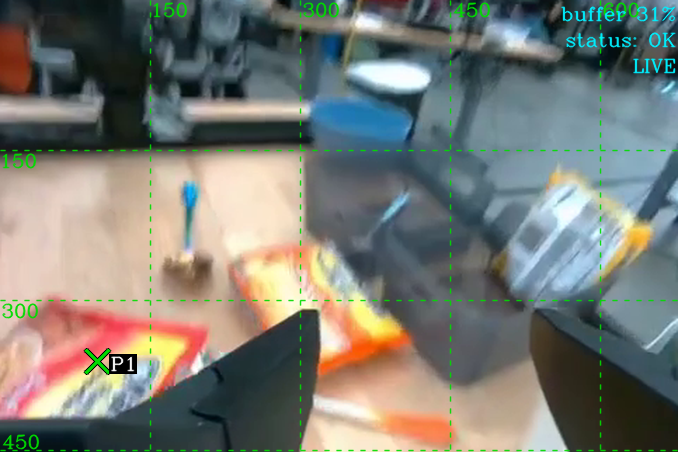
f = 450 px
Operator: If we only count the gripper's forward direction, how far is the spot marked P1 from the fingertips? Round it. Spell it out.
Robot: Five inches.
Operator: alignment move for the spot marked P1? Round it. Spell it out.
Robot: Left seven inches, down four inches.
